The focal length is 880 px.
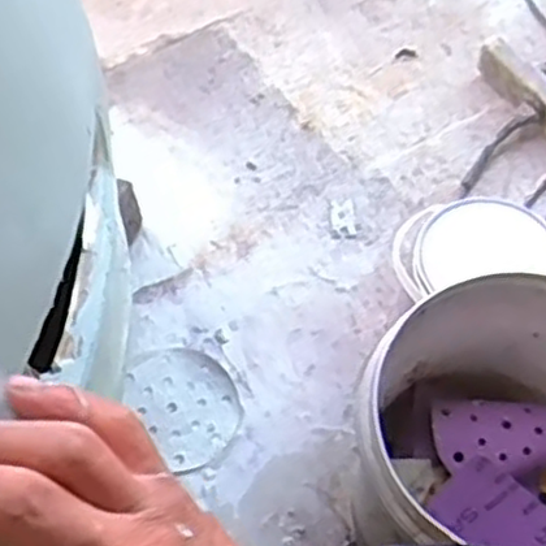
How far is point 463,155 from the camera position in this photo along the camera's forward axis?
1145 millimetres

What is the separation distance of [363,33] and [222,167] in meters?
0.321

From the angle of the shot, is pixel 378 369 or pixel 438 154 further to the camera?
pixel 438 154

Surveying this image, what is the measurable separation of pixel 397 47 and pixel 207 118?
302 millimetres

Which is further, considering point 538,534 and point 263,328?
point 263,328

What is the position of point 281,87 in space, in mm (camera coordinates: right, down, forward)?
(12, -243, 1211)

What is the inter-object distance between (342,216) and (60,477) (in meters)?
0.800

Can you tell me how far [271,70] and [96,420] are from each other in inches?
37.02

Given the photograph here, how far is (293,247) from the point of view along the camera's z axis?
3.484 ft

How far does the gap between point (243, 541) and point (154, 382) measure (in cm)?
20.0

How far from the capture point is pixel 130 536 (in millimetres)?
318

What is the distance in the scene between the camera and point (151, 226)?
1073mm

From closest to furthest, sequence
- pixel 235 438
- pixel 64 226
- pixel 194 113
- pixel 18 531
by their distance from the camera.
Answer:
1. pixel 18 531
2. pixel 64 226
3. pixel 235 438
4. pixel 194 113

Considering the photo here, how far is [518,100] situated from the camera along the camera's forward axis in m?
1.173

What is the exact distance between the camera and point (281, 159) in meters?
1.137

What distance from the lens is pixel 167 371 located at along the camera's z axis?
0.962 m

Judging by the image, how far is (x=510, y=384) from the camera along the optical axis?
2.896 ft

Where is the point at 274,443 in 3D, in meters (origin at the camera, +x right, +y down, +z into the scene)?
(0.002, 0.183, 0.927)

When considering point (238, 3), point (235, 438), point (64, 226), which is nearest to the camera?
point (64, 226)

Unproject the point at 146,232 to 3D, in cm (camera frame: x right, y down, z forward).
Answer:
(-15.0, -4.7, 106.8)

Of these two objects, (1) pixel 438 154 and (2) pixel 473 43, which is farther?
(2) pixel 473 43

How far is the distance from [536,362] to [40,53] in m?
0.550

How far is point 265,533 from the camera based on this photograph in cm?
87.0
